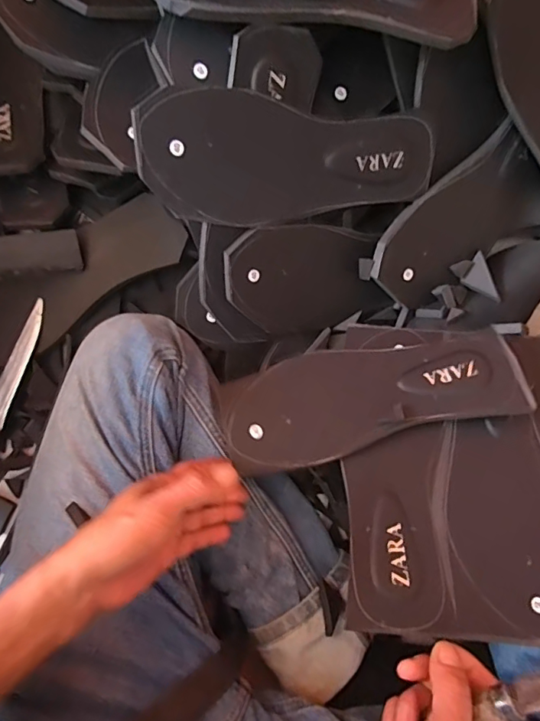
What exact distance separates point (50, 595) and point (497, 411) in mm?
366

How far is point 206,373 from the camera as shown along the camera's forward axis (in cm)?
44.4

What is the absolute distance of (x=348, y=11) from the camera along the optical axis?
0.354m

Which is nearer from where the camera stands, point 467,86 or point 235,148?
point 235,148

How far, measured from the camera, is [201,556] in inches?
16.77

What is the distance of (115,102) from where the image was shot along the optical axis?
40.5 centimetres

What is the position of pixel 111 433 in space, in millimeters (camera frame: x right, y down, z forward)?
(-127, 58, 381)

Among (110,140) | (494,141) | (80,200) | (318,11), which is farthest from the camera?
(80,200)

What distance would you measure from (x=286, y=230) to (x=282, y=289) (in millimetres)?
55

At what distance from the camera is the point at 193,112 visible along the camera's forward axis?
14.11 inches

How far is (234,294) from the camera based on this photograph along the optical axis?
0.428 metres

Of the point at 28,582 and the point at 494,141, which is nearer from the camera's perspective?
the point at 28,582

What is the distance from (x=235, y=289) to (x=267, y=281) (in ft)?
0.103

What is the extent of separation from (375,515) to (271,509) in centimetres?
10.0

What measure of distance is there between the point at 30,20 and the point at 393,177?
1.128ft

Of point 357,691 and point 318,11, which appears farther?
point 357,691

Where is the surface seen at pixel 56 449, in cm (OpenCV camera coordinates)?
(-17.7, 7.4, 39.6)

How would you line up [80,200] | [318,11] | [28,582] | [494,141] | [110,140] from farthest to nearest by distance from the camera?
[80,200] → [494,141] → [110,140] → [318,11] → [28,582]

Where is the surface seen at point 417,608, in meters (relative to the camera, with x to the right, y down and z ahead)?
(0.112, 0.188, 0.361)

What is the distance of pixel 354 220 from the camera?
474 mm

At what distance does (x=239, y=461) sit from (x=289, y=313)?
0.148 metres

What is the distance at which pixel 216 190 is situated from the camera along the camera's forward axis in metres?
0.386

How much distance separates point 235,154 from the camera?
38.1cm
